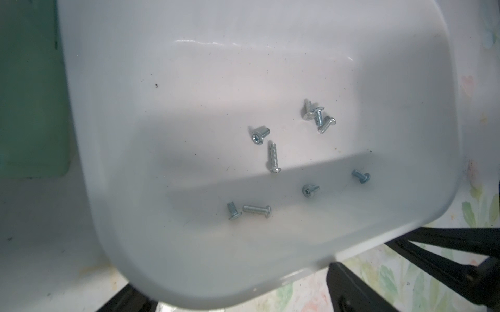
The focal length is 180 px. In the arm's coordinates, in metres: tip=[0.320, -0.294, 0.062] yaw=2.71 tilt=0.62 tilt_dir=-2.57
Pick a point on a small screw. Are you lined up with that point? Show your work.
Small screw: at (252, 209)
Spot straight below the gripper: (226, 238)
Offset right in the picture ≈ 0.021 m
Offset up in the picture ≈ 0.019 m
Picture right, in the arm's axes = (cos(yaw), sin(yaw)) = (cos(2.71), sin(2.71)) = (-0.908, 0.418)
Picture up, in the arm's axes = (-sin(yaw), cos(yaw)) = (-0.418, -0.908)
Move = offset right × picture right + offset up × picture up = 0.021 × (-0.908, 0.418) + 0.019 × (-0.418, -0.908) = (-0.027, -0.008) m
Target = tip + move = (0.320, -0.294) + (-0.027, -0.008) = (0.293, -0.302) m
Length of the move = √((-0.027)² + (-0.008)²) = 0.028 m
Lined up (within 0.02 m)? 0.028 ≥ 0.02, so no
